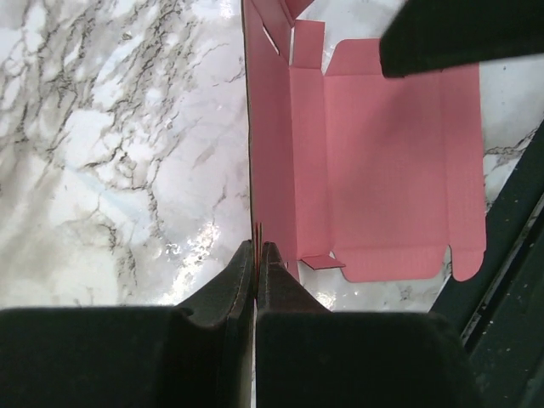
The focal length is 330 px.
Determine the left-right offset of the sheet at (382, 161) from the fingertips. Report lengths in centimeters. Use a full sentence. The horizontal offset in the image from the tool tip to the sheet at (382, 161) is 7.8 cm to the right.
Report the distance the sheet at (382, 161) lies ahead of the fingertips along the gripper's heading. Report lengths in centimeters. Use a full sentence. To be level with the sheet at (382, 161), the gripper must still advance 8.3 cm.
